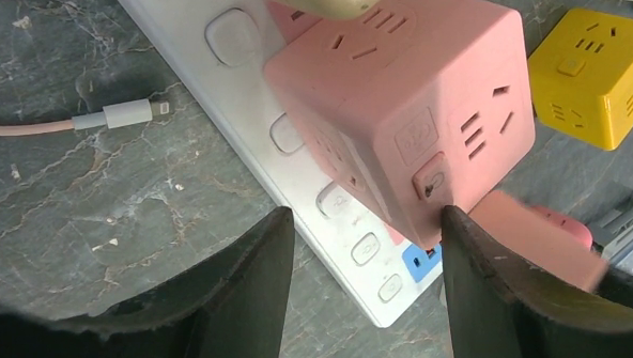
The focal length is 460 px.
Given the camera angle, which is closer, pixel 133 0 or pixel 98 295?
pixel 133 0

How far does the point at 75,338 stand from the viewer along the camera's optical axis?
4.6 cm

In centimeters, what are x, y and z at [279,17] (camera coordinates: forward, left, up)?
(14.7, 1.1, 5.2)

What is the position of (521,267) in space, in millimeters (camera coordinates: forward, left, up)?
(91, -42, -18)

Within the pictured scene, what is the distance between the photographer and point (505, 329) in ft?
0.247

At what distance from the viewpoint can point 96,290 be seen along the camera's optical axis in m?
0.195

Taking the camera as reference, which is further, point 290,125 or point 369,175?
point 290,125

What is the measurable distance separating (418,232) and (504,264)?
0.049 m

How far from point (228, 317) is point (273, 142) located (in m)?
0.093

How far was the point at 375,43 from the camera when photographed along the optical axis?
5.12 inches

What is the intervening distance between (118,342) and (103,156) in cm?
13.6

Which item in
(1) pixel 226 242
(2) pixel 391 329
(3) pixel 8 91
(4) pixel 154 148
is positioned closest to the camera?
(3) pixel 8 91

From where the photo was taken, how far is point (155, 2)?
12.8 centimetres

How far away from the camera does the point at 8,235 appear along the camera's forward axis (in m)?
0.167

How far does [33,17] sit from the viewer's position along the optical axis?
0.465 feet

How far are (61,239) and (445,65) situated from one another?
0.485 feet

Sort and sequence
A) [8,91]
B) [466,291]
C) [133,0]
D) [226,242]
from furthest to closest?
[226,242], [8,91], [133,0], [466,291]

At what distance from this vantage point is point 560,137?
1.170ft

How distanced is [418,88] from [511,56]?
35 millimetres

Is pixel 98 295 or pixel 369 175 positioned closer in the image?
pixel 369 175

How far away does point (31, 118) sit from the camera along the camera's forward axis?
154 mm

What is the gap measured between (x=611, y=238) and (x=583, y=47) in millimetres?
311

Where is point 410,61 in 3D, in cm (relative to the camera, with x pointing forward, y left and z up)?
(12.0, -2.5, 3.1)
